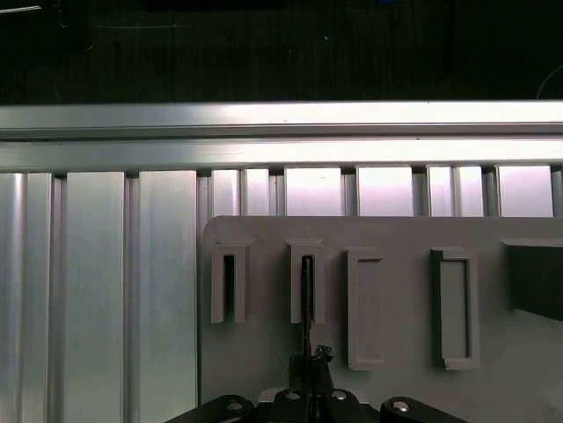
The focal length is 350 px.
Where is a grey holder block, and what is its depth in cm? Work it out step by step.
Pixel: (454, 264)
Edges: (454, 247), (456, 369)
Span in pixels = sqrt((456 - 454)^2 + (369 - 247)^2) = 122 px
True span: about 5.9 cm
Depth = focal length * true span / span in pixels = 350 * 5.9 / 122 = 16.9 cm
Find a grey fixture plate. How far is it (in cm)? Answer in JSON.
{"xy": [431, 330], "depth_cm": 18.2}
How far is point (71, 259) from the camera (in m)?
0.185
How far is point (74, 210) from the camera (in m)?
0.186
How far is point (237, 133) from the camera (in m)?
0.191
